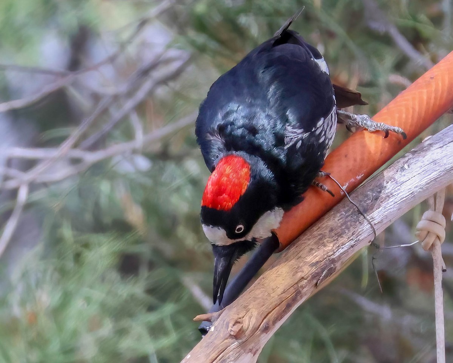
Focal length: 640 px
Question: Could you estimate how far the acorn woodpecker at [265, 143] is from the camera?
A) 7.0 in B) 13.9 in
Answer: B

